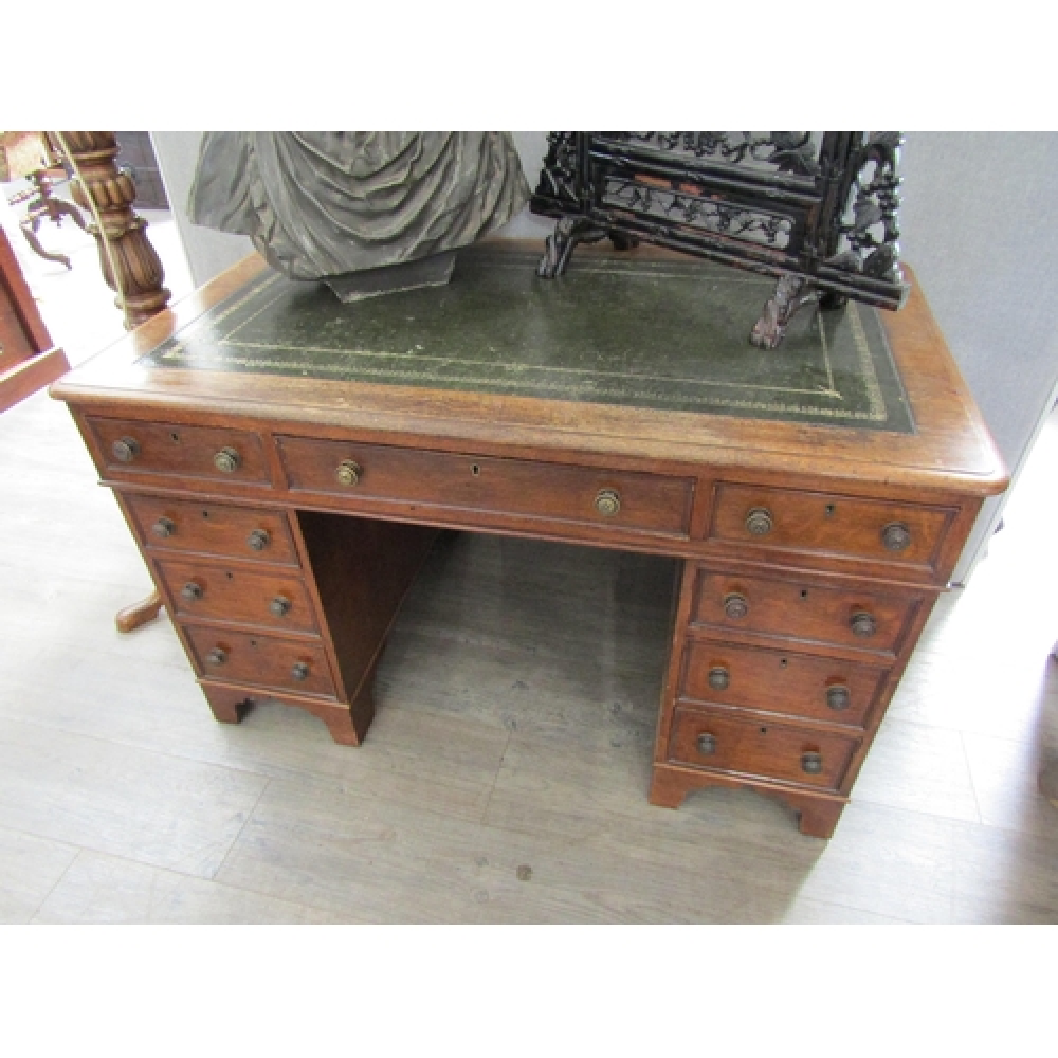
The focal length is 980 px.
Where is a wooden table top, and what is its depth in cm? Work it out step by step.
Location: (551, 411)
Edge pixels: (77, 369), (974, 403)
Apparent size = sqrt((974 - 77)^2 + (403 - 369)^2) = 898 px
Real size: about 117.6 cm
Distance from the camera = focal length * real size / apparent size = 980 * 117.6 / 898 = 128.3 cm
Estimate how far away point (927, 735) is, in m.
1.759
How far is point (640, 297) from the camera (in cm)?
147.0
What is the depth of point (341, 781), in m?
1.700
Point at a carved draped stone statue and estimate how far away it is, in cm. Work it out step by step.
Location: (358, 199)
Edge pixels: (193, 195), (523, 204)
Apparent size = sqrt((523 - 193)^2 + (204 - 195)^2) = 330 px
Real size: about 48.3 cm
Distance from the camera = focal length * real size / apparent size = 980 * 48.3 / 330 = 143.4 cm
